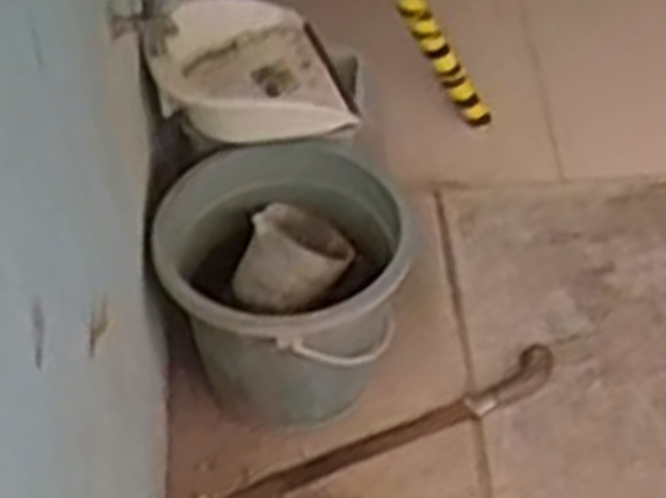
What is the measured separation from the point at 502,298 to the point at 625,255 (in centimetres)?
19.8

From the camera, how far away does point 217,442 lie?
176.9cm

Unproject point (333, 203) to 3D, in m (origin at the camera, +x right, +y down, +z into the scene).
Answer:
(0.001, -0.058, 1.724)

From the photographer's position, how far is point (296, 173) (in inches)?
67.77

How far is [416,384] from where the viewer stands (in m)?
1.840

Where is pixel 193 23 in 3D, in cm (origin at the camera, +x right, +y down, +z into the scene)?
(-19.2, -30.9, 187.2)

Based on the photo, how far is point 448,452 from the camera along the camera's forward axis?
1.792m

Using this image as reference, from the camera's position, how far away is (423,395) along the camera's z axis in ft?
6.016

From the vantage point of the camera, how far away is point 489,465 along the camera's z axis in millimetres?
1773

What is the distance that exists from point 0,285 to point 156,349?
821mm

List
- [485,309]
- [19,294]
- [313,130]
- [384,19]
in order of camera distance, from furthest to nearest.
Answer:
[384,19] > [485,309] > [313,130] > [19,294]

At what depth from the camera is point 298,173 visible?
1718 millimetres

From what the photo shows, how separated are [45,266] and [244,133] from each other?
71.1cm

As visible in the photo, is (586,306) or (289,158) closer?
(289,158)

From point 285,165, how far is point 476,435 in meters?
0.441

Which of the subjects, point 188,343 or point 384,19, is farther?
point 384,19

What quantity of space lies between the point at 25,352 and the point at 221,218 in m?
0.803

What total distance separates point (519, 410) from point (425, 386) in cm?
12.8

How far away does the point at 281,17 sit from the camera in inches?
75.15

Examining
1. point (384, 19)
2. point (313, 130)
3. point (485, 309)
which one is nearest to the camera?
point (313, 130)

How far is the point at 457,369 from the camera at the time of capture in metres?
1.862

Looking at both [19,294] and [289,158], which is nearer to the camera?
[19,294]

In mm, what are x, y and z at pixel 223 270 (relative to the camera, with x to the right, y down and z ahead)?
(-142, 28, 1759)
